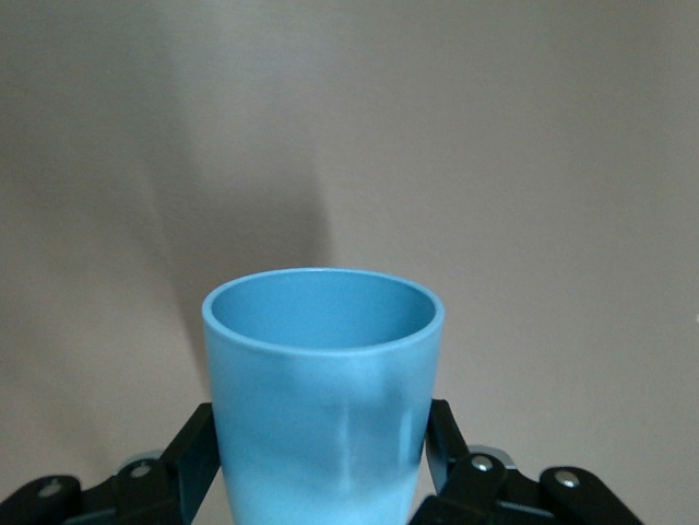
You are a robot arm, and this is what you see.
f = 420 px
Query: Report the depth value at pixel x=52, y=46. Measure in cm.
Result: 18.4
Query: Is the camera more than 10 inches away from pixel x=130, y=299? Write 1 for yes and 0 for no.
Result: 0
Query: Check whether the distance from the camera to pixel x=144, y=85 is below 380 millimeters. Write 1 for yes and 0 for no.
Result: 1
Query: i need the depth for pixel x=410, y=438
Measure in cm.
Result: 12.9
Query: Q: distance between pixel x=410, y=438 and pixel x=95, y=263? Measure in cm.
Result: 16.3
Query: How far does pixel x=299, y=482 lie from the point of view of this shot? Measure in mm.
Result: 119
